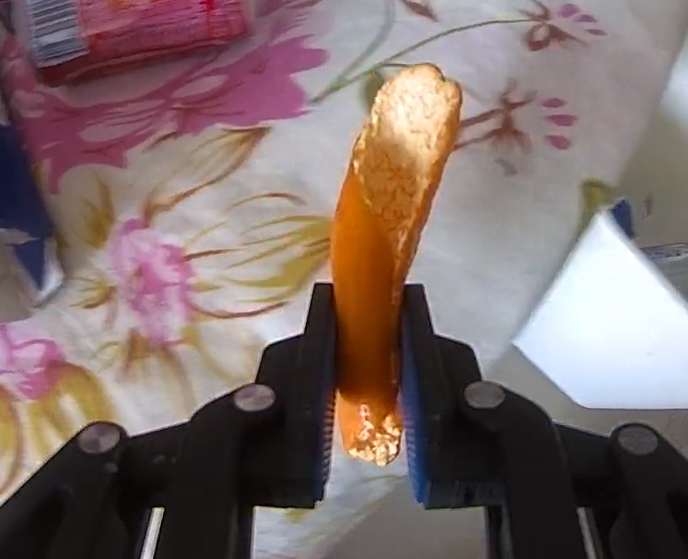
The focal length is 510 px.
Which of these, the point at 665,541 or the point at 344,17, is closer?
the point at 665,541

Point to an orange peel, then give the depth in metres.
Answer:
(389, 191), 0.110 metres

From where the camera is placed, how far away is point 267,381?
0.295ft

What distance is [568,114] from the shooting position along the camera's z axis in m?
0.181

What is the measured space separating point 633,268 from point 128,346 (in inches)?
8.85

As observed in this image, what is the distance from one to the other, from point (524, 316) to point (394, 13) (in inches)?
5.31

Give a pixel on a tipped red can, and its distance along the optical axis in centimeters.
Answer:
(134, 10), 13.9 centimeters

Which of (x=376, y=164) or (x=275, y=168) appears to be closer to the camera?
(x=376, y=164)

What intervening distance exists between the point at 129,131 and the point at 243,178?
5.0cm

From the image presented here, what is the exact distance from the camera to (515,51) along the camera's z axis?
0.189m

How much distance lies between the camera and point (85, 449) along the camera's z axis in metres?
0.070

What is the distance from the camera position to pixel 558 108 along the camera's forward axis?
7.14 inches

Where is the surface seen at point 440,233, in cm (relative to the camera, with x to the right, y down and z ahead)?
(3.2, -1.5, 16.4)

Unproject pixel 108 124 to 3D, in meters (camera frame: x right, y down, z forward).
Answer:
(-0.090, -0.055, 0.171)

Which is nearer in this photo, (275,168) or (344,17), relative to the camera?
(275,168)

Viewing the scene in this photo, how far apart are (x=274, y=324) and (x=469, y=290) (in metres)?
0.062

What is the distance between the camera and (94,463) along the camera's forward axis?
0.068 meters

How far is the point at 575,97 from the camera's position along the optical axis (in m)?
0.184

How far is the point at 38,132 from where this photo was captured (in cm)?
16.9
